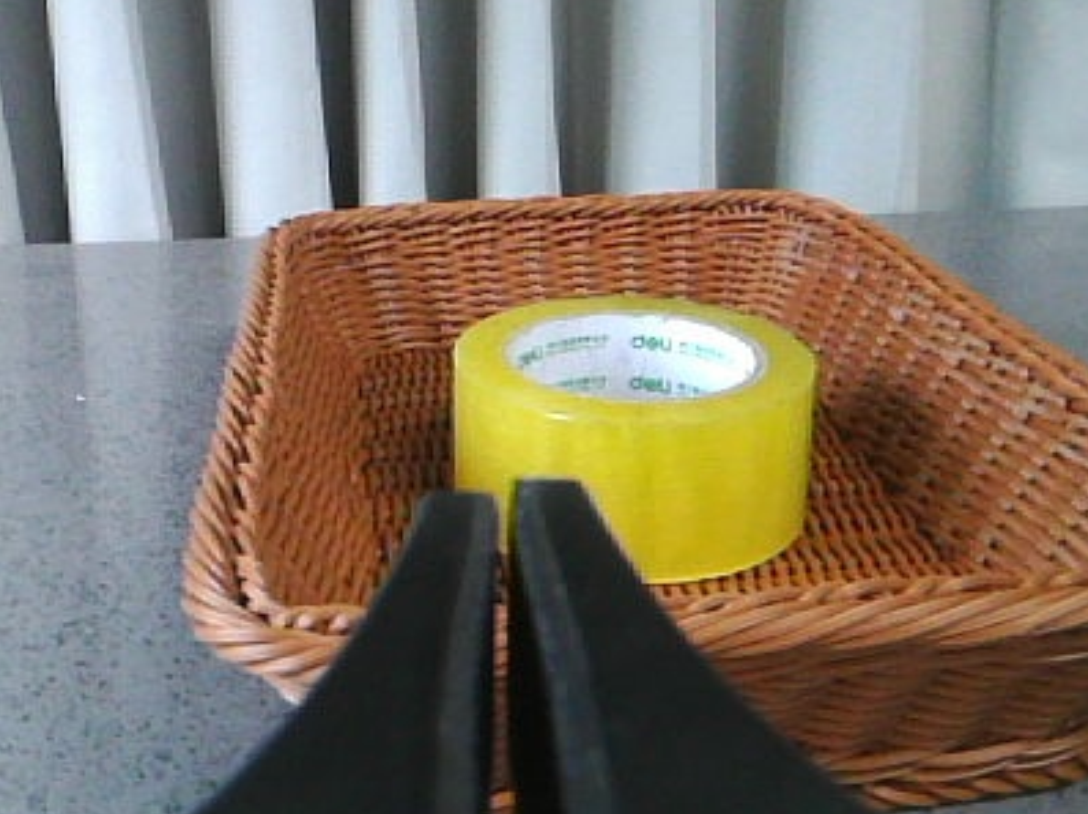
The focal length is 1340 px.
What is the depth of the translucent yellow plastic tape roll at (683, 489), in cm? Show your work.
True span ≈ 10.2 cm
Edges: (456, 438), (809, 438)
Span in pixels = 809 - 456 = 353 px
Distance = focal length × true span / span in pixels = 1340 × 10.2 / 353 = 38.7 cm
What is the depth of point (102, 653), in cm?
36.2
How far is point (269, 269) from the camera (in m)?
0.489
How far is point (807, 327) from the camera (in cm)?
53.5
